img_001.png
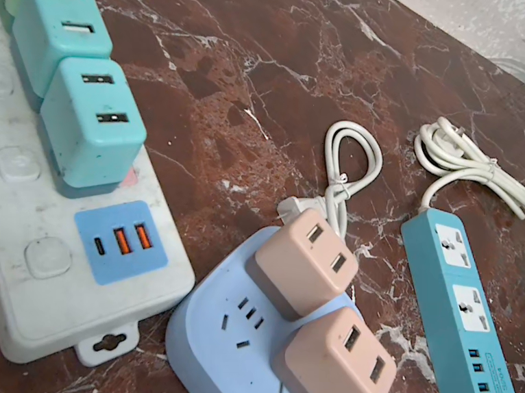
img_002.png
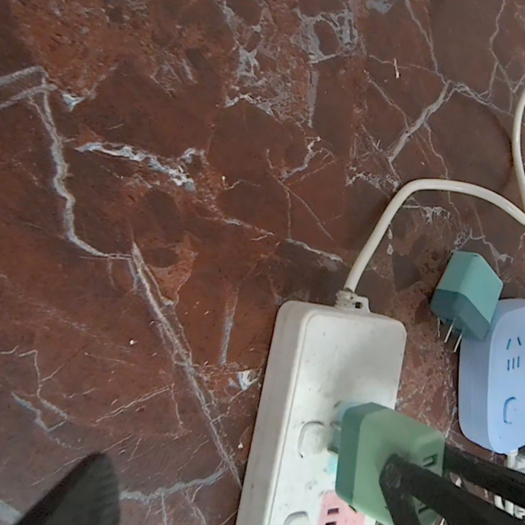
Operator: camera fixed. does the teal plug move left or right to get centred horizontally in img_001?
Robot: right
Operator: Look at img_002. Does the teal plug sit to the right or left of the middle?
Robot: right
